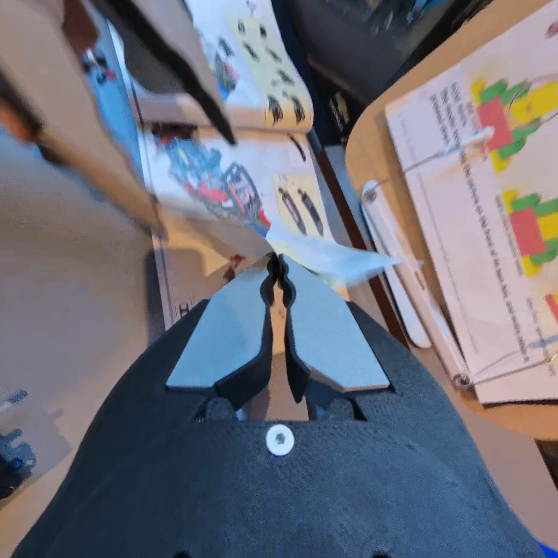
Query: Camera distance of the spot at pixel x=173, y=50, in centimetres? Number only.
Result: 12.5
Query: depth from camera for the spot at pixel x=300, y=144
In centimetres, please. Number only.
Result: 29.6
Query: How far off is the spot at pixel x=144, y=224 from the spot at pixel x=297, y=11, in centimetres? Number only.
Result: 38.6
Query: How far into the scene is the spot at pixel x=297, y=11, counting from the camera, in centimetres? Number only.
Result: 33.5
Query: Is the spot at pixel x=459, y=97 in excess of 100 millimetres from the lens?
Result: Yes
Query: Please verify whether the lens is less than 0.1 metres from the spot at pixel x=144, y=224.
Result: No
